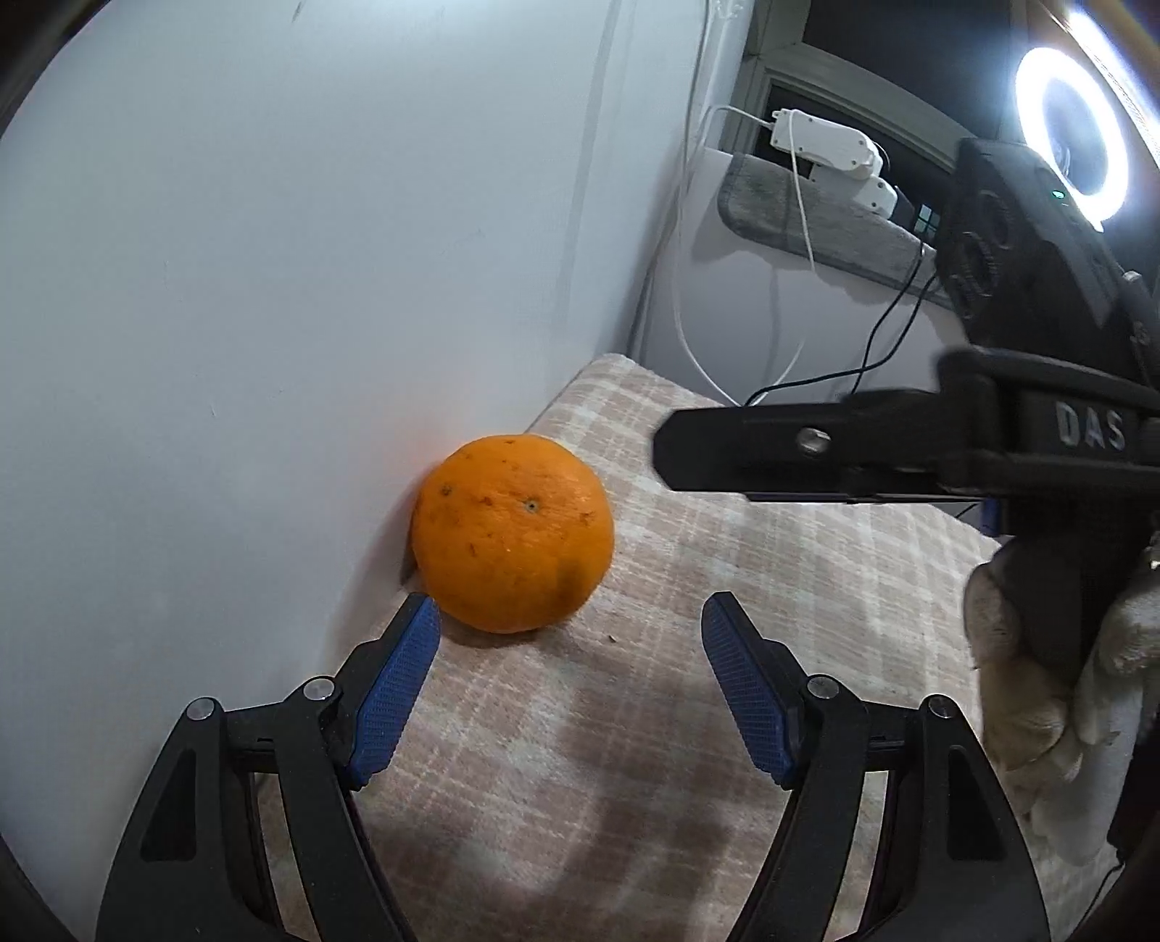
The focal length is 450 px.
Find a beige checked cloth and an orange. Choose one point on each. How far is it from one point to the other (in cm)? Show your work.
Beige checked cloth: at (570, 786), depth: about 11.8 cm
Orange: at (513, 518), depth: about 13.7 cm
Offset in the image plane: about 8.8 cm
Depth offset = 13.7 - 11.8 = 1.9 cm
Straight-line distance = sqrt(offset in the image plane^2 + depth offset^2) = sqrt(8.8^2 + 1.9^2) = 9.0 cm
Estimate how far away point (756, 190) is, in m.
0.33
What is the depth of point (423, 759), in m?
0.12
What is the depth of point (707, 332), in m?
0.45
